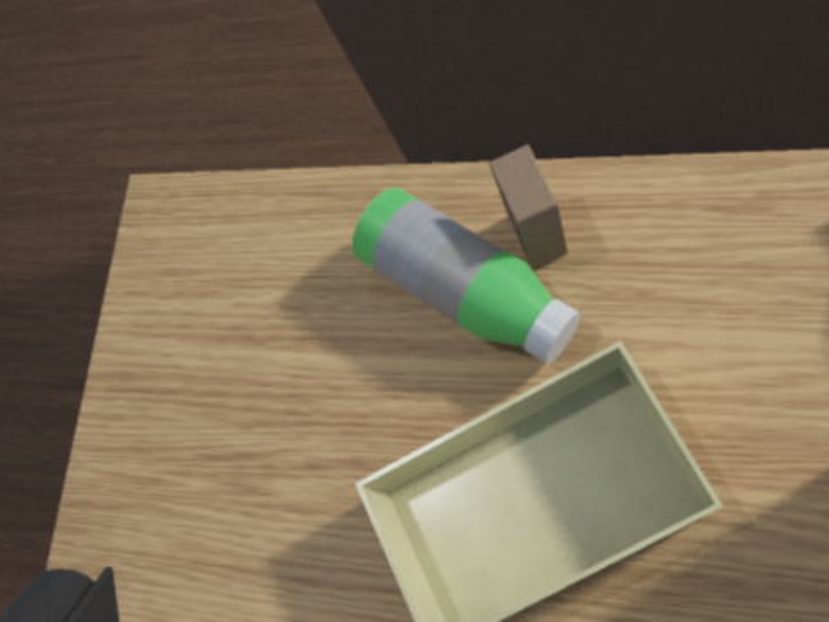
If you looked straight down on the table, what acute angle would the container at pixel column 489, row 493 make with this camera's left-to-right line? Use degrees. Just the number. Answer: 26
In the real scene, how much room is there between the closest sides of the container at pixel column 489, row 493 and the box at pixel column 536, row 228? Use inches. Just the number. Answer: 2.6
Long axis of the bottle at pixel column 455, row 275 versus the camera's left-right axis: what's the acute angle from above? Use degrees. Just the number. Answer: 37
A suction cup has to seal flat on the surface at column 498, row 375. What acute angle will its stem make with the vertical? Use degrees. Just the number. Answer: 0
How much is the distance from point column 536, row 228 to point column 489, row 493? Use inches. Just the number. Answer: 5.3
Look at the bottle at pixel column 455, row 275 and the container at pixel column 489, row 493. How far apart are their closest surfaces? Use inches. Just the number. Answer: 0.5
